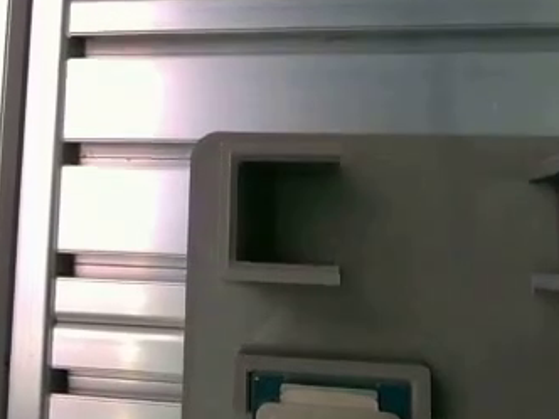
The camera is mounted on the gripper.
Let me know the depth of point (150, 313).
a) 22.0 cm b) 6.8 cm c) 39.7 cm d) 12.2 cm
a)
What's the depth of point (300, 228) in this frame?
a) 41.7 cm b) 20.8 cm c) 10.4 cm
b)
Checking: how far is point (273, 377) from point (300, 228)?
a) 8.8 cm b) 4.5 cm
b)
From the camera, how far is point (194, 286)?
a) 56.0 cm b) 20.9 cm c) 34.3 cm d) 91.7 cm
b)
Give me the range from the camera to point (441, 152).
a) 11.3 cm b) 73.0 cm c) 21.1 cm d) 39.3 cm
c)
How far apart, point to point, are point (441, 152) and point (150, 313)?
a) 5.5 cm b) 10.6 cm
b)
